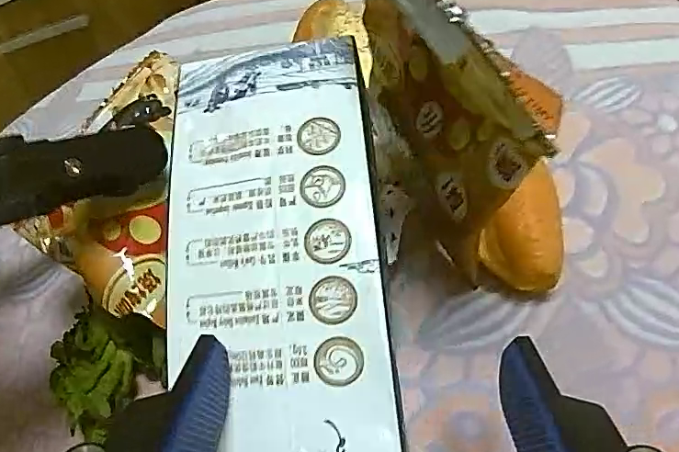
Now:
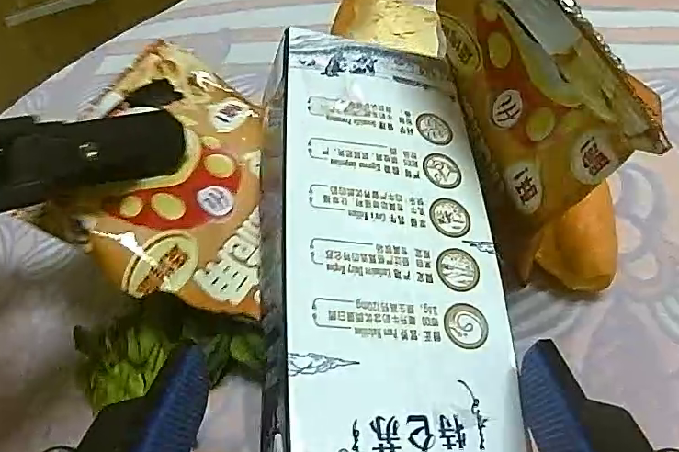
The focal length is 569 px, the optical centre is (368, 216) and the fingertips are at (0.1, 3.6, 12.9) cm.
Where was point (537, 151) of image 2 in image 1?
[459, 160]
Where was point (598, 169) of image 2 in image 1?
[511, 174]
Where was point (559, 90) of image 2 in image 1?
[469, 100]
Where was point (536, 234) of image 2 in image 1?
[472, 239]
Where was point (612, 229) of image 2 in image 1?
[557, 229]
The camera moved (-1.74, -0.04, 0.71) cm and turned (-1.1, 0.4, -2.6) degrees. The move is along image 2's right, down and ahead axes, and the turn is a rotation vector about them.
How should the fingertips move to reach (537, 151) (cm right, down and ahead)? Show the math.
Same point in image 1: (459, 160)
Lens distortion: small
With the camera's turn undone = (459, 160) rotated by (1.1, -0.4, 2.6) degrees = (458, 153)
Parallax in x = 458 - 537 = -79 px
Pixels from centre = 458 - 368 = 90 px
Depth = (focal length * move right - pixels from centre * move ahead) / parallax = (569 * (-1.74) - 90 * 0.71) / (-79) = (-990.06 - 63.9) / (-79) = -1053.96 / (-79) = 13.3 cm
Right of the camera: about 4.1 cm
Down from the camera: about -1.6 cm
From the fingertips = (right, down, depth) - fingertips = (4.1, -1.6, 13.3) - (0.1, 3.6, 12.9) = (4.0, -5.2, 0.4) cm
Between the fingers? no
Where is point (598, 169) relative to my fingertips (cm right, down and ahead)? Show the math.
Same point in image 1: (511, 174)
Lens distortion: too large to triangulate
Depth by eye: about 12.5 cm
Right of the camera: about 5.4 cm
Down from the camera: about -1.1 cm
From the fingertips = (right, down, depth) - fingertips = (5.4, -1.1, 12.5) - (0.1, 3.6, 12.9) = (5.3, -4.7, -0.4) cm
Between the fingers? no
